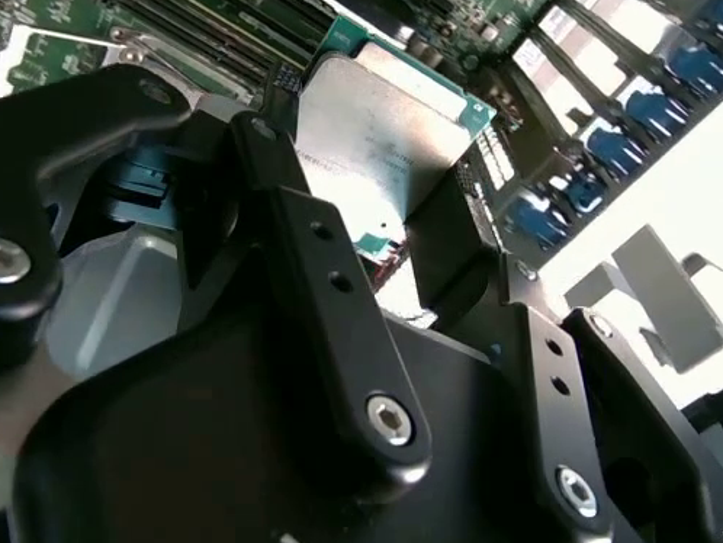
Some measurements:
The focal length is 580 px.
less depth (the point at [584, 163] vs the point at [434, 401]) ... the point at [434, 401]
the point at [103, 389] z distance from camera ... 62 mm
farther from viewpoint the point at [614, 51] vs the point at [122, 167] ... the point at [614, 51]
the point at [264, 71] depth from viewpoint ... 324 mm
